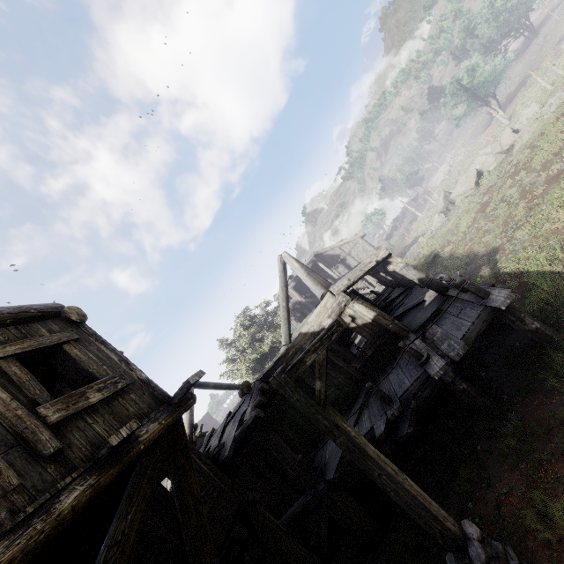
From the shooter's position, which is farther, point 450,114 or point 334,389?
point 450,114

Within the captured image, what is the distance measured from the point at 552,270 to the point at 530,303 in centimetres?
148

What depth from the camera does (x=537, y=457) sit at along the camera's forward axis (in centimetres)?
536

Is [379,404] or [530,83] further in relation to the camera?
[530,83]

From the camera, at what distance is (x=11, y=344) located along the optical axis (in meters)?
4.03

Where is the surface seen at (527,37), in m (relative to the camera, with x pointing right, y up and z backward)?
(57.22, 57.02, -65.75)

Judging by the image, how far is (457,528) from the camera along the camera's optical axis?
4.15 meters

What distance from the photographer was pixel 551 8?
64.2 meters

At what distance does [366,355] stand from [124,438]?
3423mm

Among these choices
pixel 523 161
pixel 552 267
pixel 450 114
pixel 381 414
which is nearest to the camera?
pixel 381 414

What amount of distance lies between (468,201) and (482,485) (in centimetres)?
2029

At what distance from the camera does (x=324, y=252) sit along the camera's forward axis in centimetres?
3425

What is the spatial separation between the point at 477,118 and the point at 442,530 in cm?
8878

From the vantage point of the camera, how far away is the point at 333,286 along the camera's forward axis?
10.3 meters

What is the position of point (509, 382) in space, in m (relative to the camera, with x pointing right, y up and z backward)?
(5.88, -2.60, -7.28)

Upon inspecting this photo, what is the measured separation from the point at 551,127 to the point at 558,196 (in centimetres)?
616

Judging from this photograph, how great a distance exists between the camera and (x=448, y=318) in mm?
8500

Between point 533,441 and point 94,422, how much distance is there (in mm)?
7945

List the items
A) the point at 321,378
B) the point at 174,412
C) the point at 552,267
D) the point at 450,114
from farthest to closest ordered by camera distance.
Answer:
the point at 450,114, the point at 552,267, the point at 174,412, the point at 321,378

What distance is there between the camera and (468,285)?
7211mm

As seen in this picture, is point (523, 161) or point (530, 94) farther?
point (530, 94)

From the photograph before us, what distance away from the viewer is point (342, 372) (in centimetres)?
1020

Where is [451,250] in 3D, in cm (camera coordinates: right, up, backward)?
(1046, 193, -1739)
